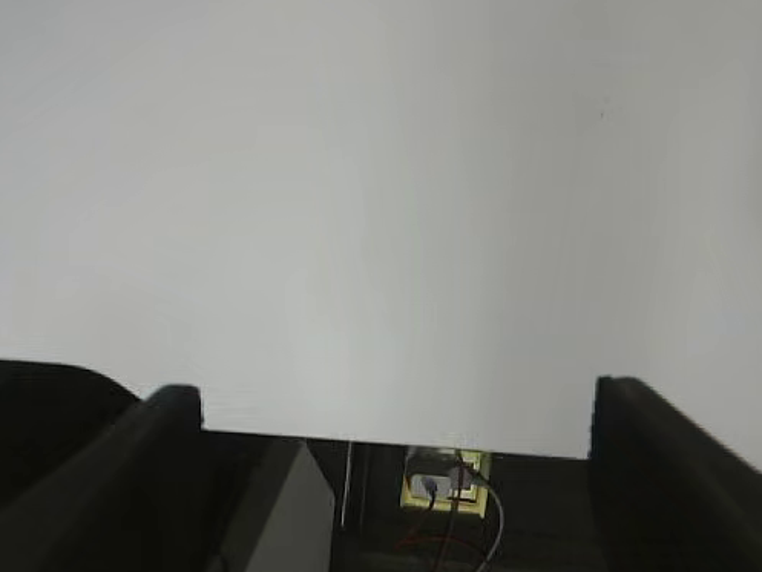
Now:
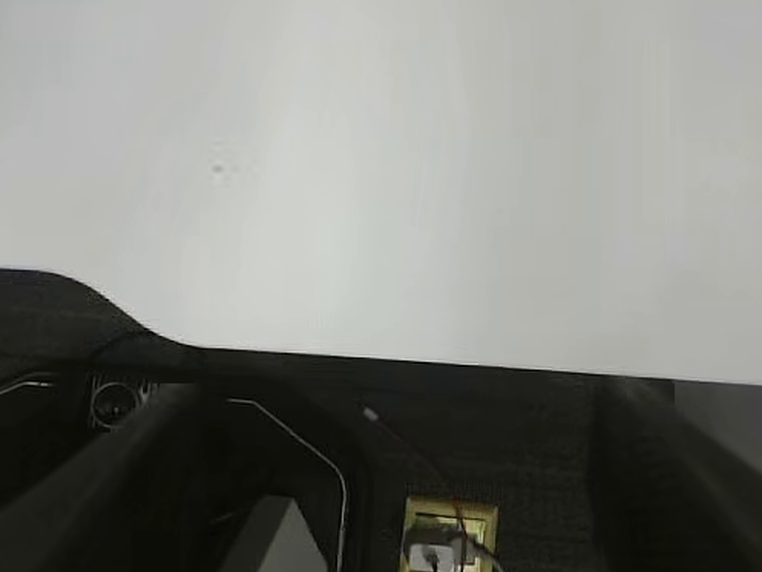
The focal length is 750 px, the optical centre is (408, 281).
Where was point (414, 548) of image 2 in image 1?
[415, 477]
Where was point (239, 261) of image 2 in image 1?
[229, 357]
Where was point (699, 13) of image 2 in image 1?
[646, 135]
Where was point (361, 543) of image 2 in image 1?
[366, 471]
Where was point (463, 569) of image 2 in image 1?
[460, 493]
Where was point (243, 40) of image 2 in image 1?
[225, 160]
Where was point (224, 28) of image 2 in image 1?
[208, 149]
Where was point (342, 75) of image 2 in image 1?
[316, 193]
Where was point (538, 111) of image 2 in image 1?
[494, 226]
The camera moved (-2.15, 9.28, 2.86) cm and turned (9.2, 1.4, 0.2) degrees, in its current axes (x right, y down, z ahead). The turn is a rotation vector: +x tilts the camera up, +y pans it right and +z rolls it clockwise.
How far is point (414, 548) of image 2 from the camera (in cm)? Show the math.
In image 1: (415, 477)
Lens distortion: small
Corrected for the turn = (415, 477) rotated by (-9.2, -1.4, -0.2) degrees = (397, 613)
Parallax in y = 613 - 548 = 65 px
Pixels from centre = 613 - 281 = 332 px
Depth = (focal length * move down - pixels from centre * move ahead) / parallax = (750 * 9.28 - 332 * 2.86) / 65 = (6960 - 949.52) / 65 = 6010.48 / 65 = 92.5 cm
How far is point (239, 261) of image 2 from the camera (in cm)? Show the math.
In image 1: (229, 357)
Lens distortion: small
Corrected for the turn = (229, 357) rotated by (-9.2, -1.4, -0.2) degrees = (204, 483)
Parallax in y = 483 - 261 = 222 px
Pixels from centre = 483 - 281 = 202 px
Depth = (focal length * move down - pixels from centre * move ahead) / parallax = (750 * 9.28 - 202 * 2.86) / 222 = (6960 - 577.72) / 222 = 6382.28 / 222 = 28.7 cm
